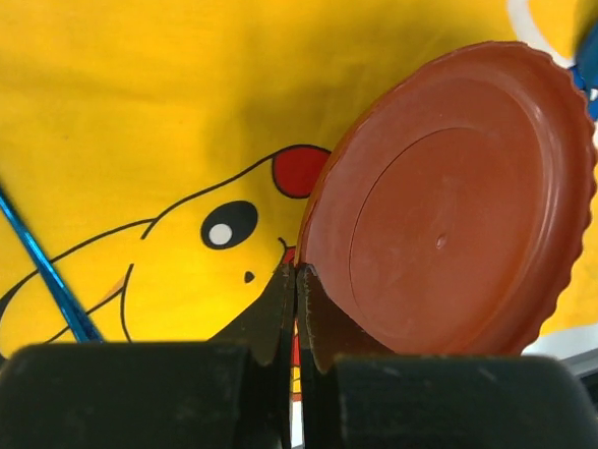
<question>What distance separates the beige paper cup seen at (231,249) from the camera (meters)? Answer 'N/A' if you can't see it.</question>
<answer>N/A</answer>
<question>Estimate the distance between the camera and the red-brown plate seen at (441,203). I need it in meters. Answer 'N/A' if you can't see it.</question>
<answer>0.185 m</answer>
